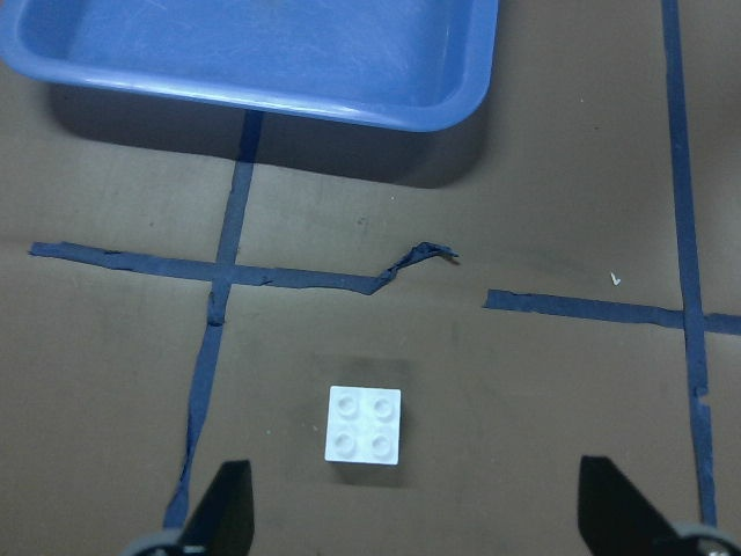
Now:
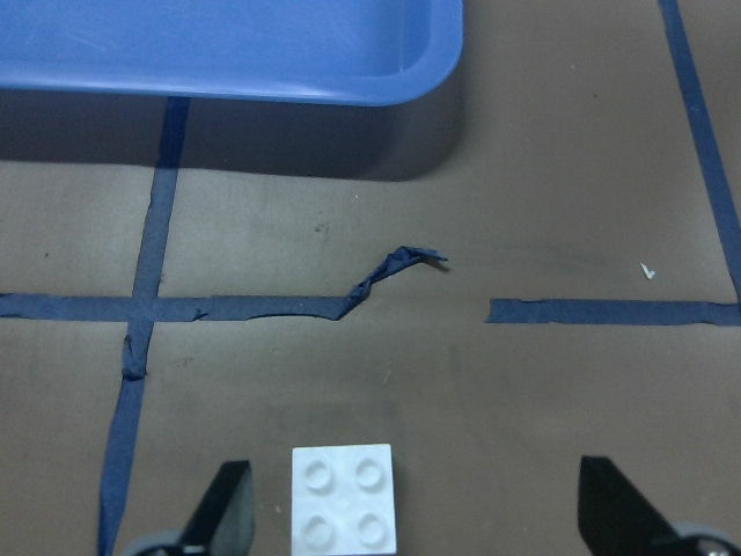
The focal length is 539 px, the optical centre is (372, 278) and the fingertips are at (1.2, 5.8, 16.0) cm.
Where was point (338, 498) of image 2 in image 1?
[360, 423]
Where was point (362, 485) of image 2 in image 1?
[378, 416]
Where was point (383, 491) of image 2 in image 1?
[392, 422]
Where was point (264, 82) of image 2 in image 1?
[327, 104]
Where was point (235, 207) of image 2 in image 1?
[297, 199]
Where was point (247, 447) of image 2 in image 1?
[296, 383]
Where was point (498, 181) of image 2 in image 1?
[506, 194]
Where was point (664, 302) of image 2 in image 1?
[623, 304]
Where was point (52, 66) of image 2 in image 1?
[154, 76]
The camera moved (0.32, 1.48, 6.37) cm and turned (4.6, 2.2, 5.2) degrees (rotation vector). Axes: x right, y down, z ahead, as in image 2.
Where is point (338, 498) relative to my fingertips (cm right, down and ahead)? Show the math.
Same point in image 1: (360, 423)
Lens distortion: small
Without the rotation = (360, 423) rotated by (-4.6, -2.2, -5.2) degrees = (354, 472)
Parallax in y = 472 − 498 = -26 px
Pixels from centre = 472 − 278 = 194 px
Depth = (focal length × move down − pixels from centre × move ahead) ÷ parallax = (539 × 1.48 − 194 × 6.37) ÷ (-26) = (797.72 − 1235.78) ÷ (-26) = -438.06 ÷ (-26) = 16.8 cm
Right of the camera = (x − centre x) × depth ÷ focal length = (338 − 372) × 16.8 ÷ 539 = -1.1 cm
Down from the camera = (y − centre y) × depth ÷ focal length = (498 − 278) × 16.8 ÷ 539 = 6.9 cm
From the fingertips = (right, down, depth) − fingertips = (-1.1, 6.9, 16.8) − (1.2, 5.8, 16.0) = (-2.3, 1.1, 0.8) cm
Would closing now pinch that exact spot? maybe
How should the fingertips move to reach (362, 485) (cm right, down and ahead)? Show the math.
Same point in image 1: (378, 416)
Lens distortion: small
Without the rotation = (378, 416) rotated by (-4.6, -2.2, -5.2) degrees = (372, 463)
Parallax in y = 463 − 485 = -22 px
Pixels from centre = 463 − 278 = 185 px
Depth = (focal length × move down − pixels from centre × move ahead) ÷ parallax = (539 × 1.48 − 185 × 6.37) ÷ (-22) = (797.72 − 1178.45) ÷ (-22) = -380.73 ÷ (-22) = 17.3 cm
Right of the camera = (x − centre x) × depth ÷ focal length = (362 − 372) × 17.3 ÷ 539 = -0.3 cm
Down from the camera = (y − centre y) × depth ÷ focal length = (485 − 278) × 17.3 ÷ 539 = 6.6 cm
From the fingertips = (right, down, depth) − fingertips = (-0.3, 6.6, 17.3) − (1.2, 5.8, 16.0) = (-1.5, 0.8, 1.3) cm
Would closing now pinch that exact spot? maybe
